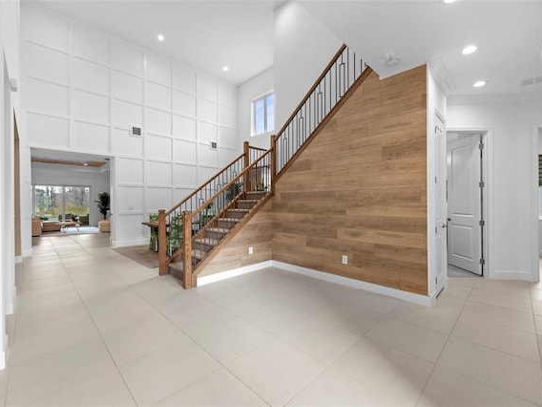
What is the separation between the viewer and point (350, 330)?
98.4 inches

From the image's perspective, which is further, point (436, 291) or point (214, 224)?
point (214, 224)

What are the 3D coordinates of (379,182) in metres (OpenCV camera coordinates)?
(1.46, -0.28, 3.41)

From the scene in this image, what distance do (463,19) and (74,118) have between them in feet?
27.2

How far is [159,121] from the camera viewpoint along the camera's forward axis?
837 cm

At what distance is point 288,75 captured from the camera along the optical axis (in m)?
6.68

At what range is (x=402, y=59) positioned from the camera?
2982mm

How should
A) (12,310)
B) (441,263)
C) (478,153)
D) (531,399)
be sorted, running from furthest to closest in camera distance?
(478,153)
(441,263)
(12,310)
(531,399)

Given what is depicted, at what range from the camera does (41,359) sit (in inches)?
80.9

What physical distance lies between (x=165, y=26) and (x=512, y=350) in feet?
30.8

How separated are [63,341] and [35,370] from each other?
1.43 ft

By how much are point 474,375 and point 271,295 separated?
2166 millimetres

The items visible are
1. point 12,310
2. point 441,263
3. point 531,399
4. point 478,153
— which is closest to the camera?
point 531,399

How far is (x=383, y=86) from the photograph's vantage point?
11.1 feet

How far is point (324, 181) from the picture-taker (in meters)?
4.07

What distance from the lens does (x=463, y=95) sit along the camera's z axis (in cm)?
407

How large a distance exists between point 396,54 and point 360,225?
84.3 inches

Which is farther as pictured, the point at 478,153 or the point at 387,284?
the point at 478,153

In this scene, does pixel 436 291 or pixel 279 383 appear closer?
pixel 279 383

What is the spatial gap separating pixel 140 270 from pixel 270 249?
2418 mm

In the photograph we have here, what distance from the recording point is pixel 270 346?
87.6 inches

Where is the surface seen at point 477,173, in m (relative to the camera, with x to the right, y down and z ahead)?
(3.55, -0.52, 4.35)

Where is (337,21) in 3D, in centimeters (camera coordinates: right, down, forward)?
(63, -172, 241)
